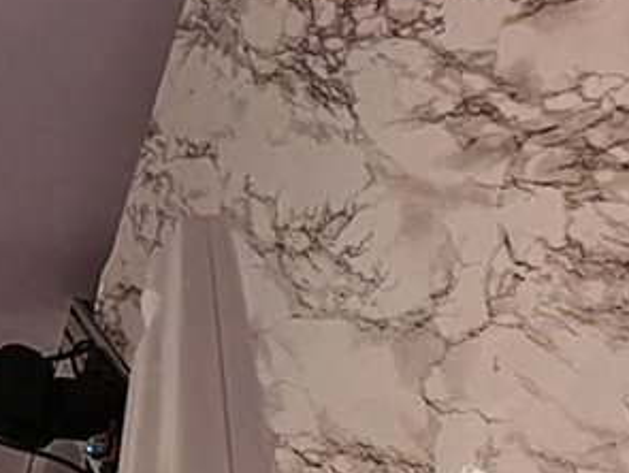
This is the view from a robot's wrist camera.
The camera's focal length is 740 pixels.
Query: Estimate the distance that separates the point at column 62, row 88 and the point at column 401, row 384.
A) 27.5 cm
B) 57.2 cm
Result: B)
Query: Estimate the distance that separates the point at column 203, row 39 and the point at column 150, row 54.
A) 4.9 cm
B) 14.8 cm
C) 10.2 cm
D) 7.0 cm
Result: B)
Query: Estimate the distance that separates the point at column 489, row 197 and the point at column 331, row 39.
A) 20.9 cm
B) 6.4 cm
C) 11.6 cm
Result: A)
